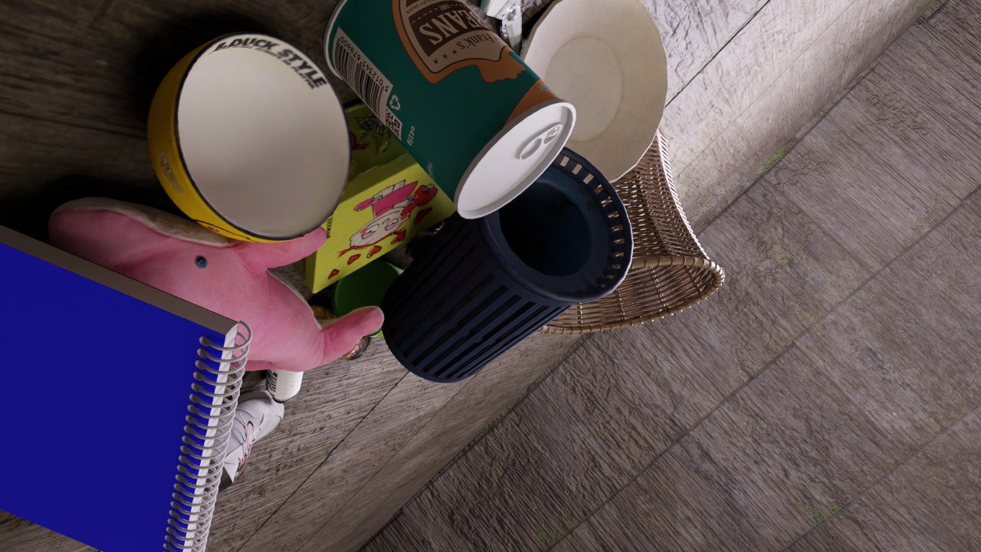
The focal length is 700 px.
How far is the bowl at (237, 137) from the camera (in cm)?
41.4
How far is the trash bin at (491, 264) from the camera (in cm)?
63.5
